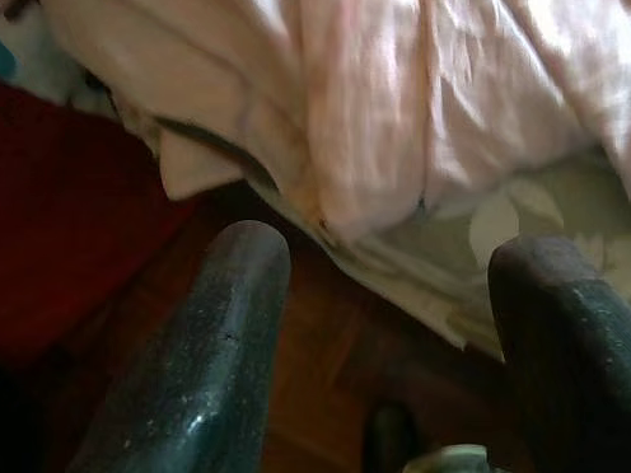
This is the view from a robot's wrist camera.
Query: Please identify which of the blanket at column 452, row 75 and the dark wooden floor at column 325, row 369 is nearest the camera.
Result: blanket
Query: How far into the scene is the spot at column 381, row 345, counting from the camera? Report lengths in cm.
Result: 67.3
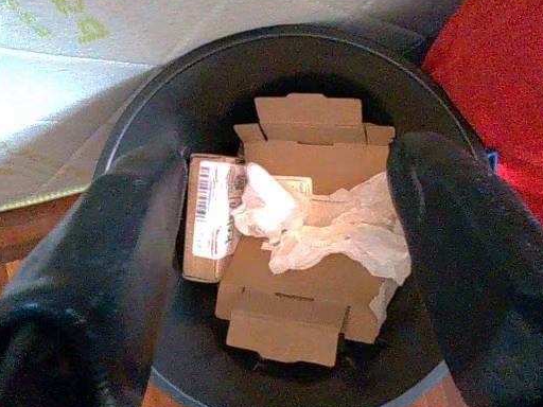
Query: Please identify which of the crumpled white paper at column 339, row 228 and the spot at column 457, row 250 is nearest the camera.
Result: spot at column 457, row 250
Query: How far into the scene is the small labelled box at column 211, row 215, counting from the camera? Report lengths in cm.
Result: 41.1
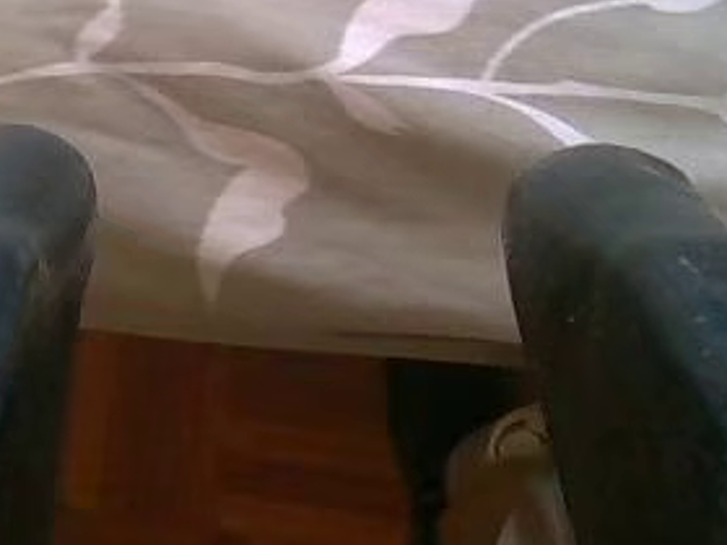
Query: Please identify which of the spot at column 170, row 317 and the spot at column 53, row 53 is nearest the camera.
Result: spot at column 53, row 53
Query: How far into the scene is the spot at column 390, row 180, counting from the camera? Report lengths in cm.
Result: 27.0
